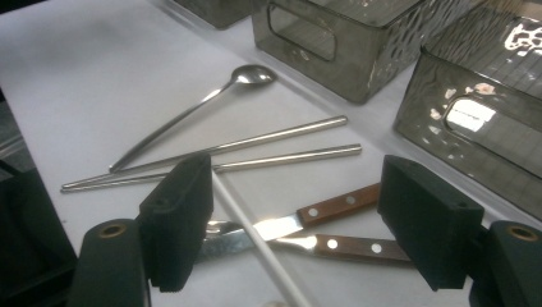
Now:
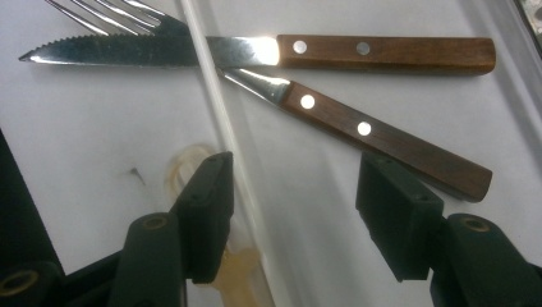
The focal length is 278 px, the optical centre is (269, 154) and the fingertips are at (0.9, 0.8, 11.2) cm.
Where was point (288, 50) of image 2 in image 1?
[307, 217]
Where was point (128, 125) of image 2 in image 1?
[214, 305]
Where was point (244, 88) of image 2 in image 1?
[287, 250]
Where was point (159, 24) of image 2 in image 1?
[221, 228]
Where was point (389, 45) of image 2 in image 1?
[364, 192]
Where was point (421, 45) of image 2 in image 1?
[382, 186]
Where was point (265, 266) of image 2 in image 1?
out of view
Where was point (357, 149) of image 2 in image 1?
[378, 264]
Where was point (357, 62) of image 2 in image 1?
[350, 208]
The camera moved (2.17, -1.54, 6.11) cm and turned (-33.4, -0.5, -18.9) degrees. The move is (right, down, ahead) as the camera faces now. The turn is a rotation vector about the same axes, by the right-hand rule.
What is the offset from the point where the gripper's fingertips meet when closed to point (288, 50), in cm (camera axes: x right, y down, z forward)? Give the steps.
In image 1: (307, 217)
Lens distortion: small
Without the rotation = (307, 217) rotated by (33.4, 0.5, 18.9) degrees = (315, 63)
Parallax in x = 315 - 288 = 27 px
Pixels from centre = 315 - 269 = 46 px
Depth = (focal length * move right - pixels from centre * move ahead) / parallax = (278 * 2.17 - 46 * 6.11) / 27 = (603.26 - 281.06) / 27 = 322.2 / 27 = 11.9 cm
Right of the camera = (x - centre x) * depth / focal length = (288 - 269) * 11.9 / 278 = 0.8 cm
Down from the camera = (y - centre y) * depth / focal length = (50 - 154) * 11.9 / 278 = -4.5 cm
Offset = (right, down, depth) - fingertips = (0.8, -4.5, 11.9) - (0.9, 0.8, 11.2) = (-0.1, -5.3, 0.7) cm
If I closed now, would that point be between the fingertips? no
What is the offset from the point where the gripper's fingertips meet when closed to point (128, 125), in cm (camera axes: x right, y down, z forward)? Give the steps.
In image 1: (214, 305)
Lens distortion: small
Without the rotation = (214, 305) rotated by (33.4, 0.5, 18.9) degrees = (206, 111)
Parallax in x = 206 - 128 = 78 px
Pixels from centre = 206 - 269 = -63 px
Depth = (focal length * move right - pixels from centre * move ahead) / parallax = (278 * 2.17 - (-63) * 6.11) / 78 = (603.26 - (-384.93)) / 78 = 988.19 / 78 = 12.7 cm
Right of the camera = (x - centre x) * depth / focal length = (128 - 269) * 12.7 / 278 = -6.4 cm
Down from the camera = (y - centre y) * depth / focal length = (125 - 154) * 12.7 / 278 = -1.3 cm
Offset = (right, down, depth) - fingertips = (-6.4, -1.3, 12.7) - (0.9, 0.8, 11.2) = (-7.3, -2.1, 1.5) cm
If I closed now, would that point be between the fingertips? no
